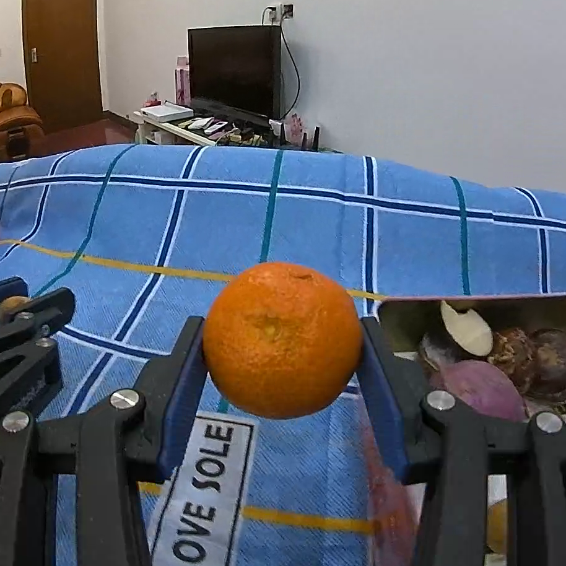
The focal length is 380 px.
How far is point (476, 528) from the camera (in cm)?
4.0
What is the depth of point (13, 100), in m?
2.790
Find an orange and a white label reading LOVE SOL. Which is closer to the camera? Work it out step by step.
Orange: pixel (283, 339), depth ~ 9.3 cm
White label reading LOVE SOL: pixel (197, 513), depth ~ 12.5 cm
Compare the depths: 9.3 < 12.5
Answer: orange
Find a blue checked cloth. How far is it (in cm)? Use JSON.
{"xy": [386, 228], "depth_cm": 28.6}
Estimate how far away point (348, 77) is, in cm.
148.4
